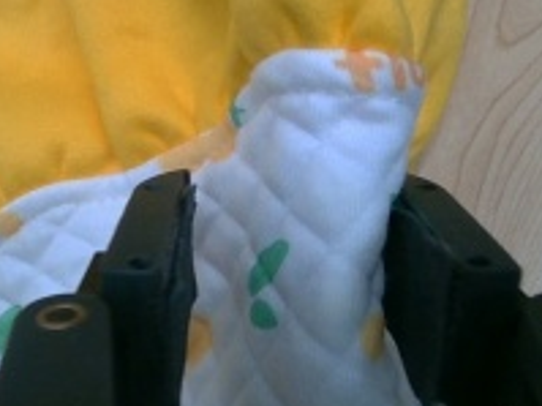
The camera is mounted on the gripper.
Query: How far from the camera would you say point (x=428, y=227) is (inches)? No need to be exact.
Result: 3
Query: What's the distance from my viewpoint to point (x=423, y=205) (inches)? No need to be exact.
Result: 3
Query: Which has the lower depth value, point (x=287, y=36) or point (x=213, y=85)?
Result: point (x=287, y=36)
Query: Between point (x=126, y=118) and point (x=456, y=123), which is at greater depth?
Result: point (x=456, y=123)
